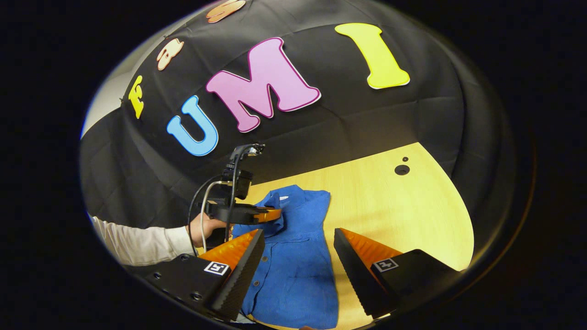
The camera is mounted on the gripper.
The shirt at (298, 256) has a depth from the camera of 0.345 m.
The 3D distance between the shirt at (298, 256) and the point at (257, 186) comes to 0.552 m.
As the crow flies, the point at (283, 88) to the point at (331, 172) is 0.419 m.
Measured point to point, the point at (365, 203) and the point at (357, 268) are 0.373 m apart.
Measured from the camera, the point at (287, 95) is 0.424 m away.
